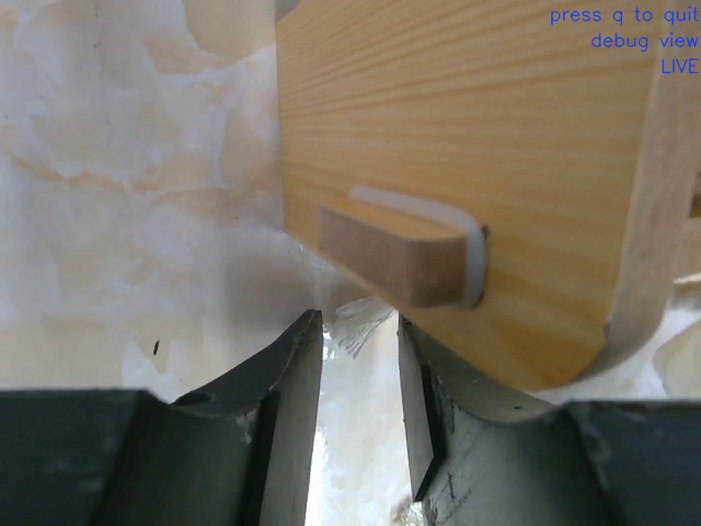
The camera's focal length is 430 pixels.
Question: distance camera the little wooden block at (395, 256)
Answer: Around 5.6 cm.

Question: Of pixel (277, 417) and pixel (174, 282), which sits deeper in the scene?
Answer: Pixel (174, 282).

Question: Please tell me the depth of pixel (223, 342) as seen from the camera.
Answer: Around 14.0 cm.

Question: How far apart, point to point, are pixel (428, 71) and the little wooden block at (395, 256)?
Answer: Around 2.8 cm.

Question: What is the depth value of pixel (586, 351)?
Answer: Around 4.3 cm.

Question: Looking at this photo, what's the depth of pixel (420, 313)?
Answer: Around 6.9 cm.

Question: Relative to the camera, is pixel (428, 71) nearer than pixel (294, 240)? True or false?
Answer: True.

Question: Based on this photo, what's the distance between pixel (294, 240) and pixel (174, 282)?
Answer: Around 3.9 cm.

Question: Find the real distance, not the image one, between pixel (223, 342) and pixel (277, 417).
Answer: Around 7.9 cm.

